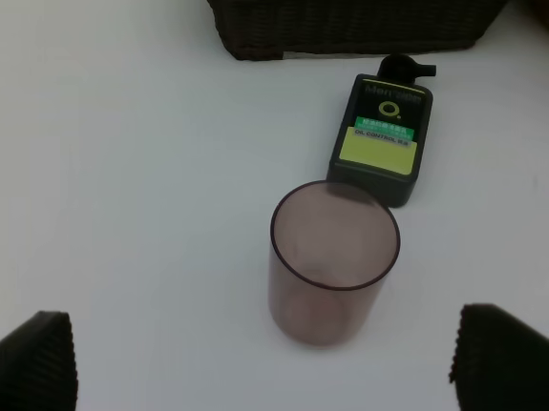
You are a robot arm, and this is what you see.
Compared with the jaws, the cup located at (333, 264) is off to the right.
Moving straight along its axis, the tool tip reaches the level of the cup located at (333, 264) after 22.9 cm.
